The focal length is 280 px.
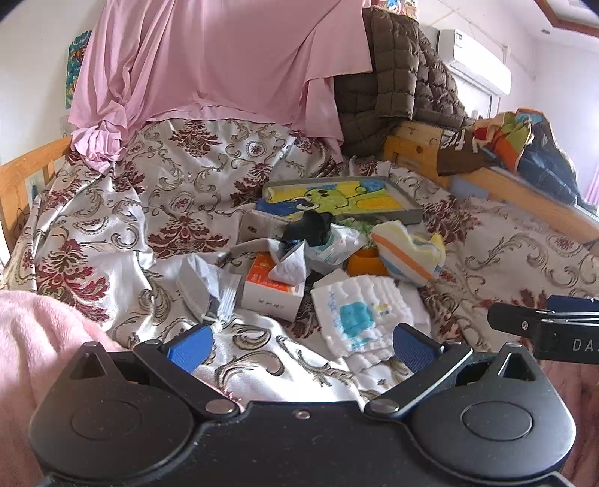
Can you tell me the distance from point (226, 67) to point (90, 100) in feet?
1.96

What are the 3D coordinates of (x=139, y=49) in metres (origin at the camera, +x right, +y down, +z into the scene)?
(-0.671, -0.854, 0.752)

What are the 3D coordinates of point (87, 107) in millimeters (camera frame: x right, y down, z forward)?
(-882, -615, 761)

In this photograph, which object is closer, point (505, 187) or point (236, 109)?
point (505, 187)

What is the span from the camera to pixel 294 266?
1.161 ft

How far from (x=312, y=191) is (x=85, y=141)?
732mm

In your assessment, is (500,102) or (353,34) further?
(500,102)

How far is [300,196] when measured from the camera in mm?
735

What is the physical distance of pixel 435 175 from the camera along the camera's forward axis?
0.74 metres

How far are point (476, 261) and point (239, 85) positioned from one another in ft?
3.54

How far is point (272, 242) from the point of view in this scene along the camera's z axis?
38.7 cm

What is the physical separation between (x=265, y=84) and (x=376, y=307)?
3.597 feet

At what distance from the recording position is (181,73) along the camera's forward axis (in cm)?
86.4

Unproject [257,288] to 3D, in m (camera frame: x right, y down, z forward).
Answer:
(-0.057, 0.039, 0.348)

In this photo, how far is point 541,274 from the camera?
362mm

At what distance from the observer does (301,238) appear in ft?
1.47

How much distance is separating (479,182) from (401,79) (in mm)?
443

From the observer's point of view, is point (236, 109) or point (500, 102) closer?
point (236, 109)

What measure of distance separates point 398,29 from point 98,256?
1132 millimetres

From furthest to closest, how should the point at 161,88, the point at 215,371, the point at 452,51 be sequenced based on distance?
the point at 452,51 → the point at 161,88 → the point at 215,371

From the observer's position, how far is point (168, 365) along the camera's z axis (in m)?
0.08

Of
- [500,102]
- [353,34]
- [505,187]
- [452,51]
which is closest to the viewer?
[505,187]

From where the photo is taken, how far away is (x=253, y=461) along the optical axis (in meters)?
0.04
